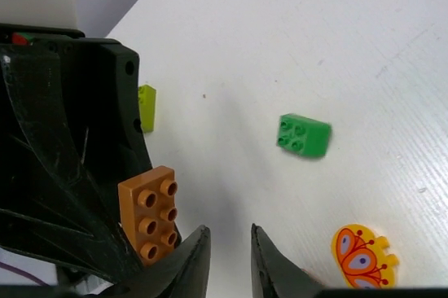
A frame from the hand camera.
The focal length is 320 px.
Pushing the orange-brown brick seen at <147, 196> over toward the green brick seen at <304, 136>: left or right, camera view?
Right.
Where would you grab the orange-brown brick seen at <147, 196>, its right or left side, to pull it out toward the nearest side edge of the image?
Left.
Suppose both were swapped for identical balls at the same spots. Which ball would appear larger, the orange-brown brick seen at <147, 196> or the green brick seen at <304, 136>?
The orange-brown brick.
To centre the green brick seen at <304, 136> by extending the frame, which side should I extend, right or left?
Right.
